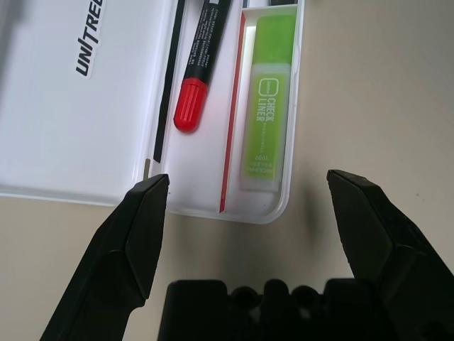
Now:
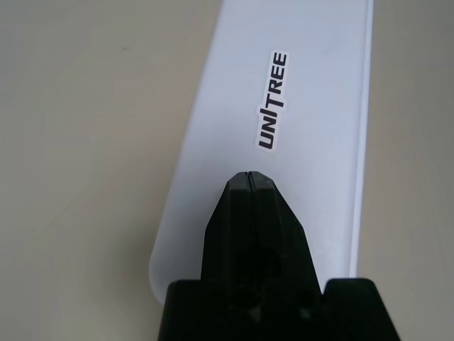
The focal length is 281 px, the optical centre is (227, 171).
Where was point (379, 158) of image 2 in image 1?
[321, 77]
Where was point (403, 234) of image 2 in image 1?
[341, 140]
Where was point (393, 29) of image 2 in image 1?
out of view
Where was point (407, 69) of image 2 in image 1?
out of view
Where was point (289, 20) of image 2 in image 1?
out of view
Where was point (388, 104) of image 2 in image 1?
[331, 26]
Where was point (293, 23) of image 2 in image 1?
out of view
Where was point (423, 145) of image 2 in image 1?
[363, 59]
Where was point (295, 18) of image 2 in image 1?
out of view
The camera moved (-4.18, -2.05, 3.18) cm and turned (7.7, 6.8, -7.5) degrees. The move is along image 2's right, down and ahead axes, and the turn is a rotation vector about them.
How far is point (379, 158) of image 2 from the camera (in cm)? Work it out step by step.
Same point in image 1: (321, 77)
Lens distortion: small
With the camera's turn undone = (321, 77) rotated by (-7.7, -6.8, 7.5) degrees = (291, 130)
Shift in x = 291 − 379 = -88 px
Pixels from centre = 291 − 227 = 64 px
Depth = (focal length × move right − pixels from centre × move ahead) / shift = (281 × (-4.18) − 64 × 3.18) / (-88) = (-1174.58 − 203.52) / (-88) = -1378.1 / (-88) = 15.7 cm
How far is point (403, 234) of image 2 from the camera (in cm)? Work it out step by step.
Same point in image 1: (341, 140)
Lens distortion: small
With the camera's turn undone = (341, 140) rotated by (-7.7, -6.8, 7.5) degrees = (304, 191)
Shift in x = 304 − 403 = -99 px
Pixels from centre = 304 − 227 = 77 px
Depth = (focal length × move right − pixels from centre × move ahead) / shift = (281 × (-4.18) − 77 × 3.18) / (-99) = (-1174.58 − 244.86) / (-99) = -1419.44 / (-99) = 14.3 cm
